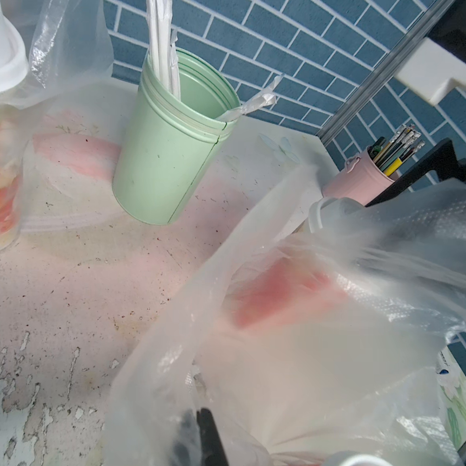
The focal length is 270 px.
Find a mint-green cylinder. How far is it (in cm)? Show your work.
Position in the image: (174, 138)
Opposite edges: (128, 126), (217, 150)
Apparent span = √((217 − 128)² + (150 − 126)²) = 92 px
Actual span ≈ 10.1 cm
Distance = focal length × actual span ÷ apparent span = 270 × 10.1 ÷ 92 = 29.6 cm
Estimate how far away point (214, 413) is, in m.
0.198
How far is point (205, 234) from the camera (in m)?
0.401
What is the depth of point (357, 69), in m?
0.677
